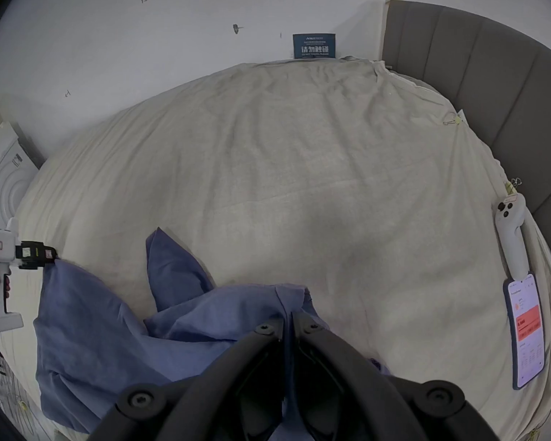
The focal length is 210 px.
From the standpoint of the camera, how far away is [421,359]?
0.14 metres

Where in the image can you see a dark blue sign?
(314, 45)

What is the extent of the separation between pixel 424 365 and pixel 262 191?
11.24 inches

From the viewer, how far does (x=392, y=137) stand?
0.30m

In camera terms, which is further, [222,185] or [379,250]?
[222,185]

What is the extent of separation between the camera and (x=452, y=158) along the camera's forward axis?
25.4cm

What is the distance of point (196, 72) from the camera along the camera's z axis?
715 mm

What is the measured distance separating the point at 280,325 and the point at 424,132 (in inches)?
16.10

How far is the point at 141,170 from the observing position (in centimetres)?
35.8

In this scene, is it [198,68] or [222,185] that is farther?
[198,68]

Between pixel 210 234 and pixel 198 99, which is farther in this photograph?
pixel 198 99

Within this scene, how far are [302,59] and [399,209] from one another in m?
0.75

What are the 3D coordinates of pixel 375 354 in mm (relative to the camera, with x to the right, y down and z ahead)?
(94, 129, 154)

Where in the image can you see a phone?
(525, 328)

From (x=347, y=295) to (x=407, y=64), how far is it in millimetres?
704

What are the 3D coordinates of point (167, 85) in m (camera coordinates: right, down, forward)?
(-0.508, -0.618, 0.735)

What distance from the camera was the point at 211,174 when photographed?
311mm

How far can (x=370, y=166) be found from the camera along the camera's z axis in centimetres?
27.2

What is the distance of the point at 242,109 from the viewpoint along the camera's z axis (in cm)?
42.1
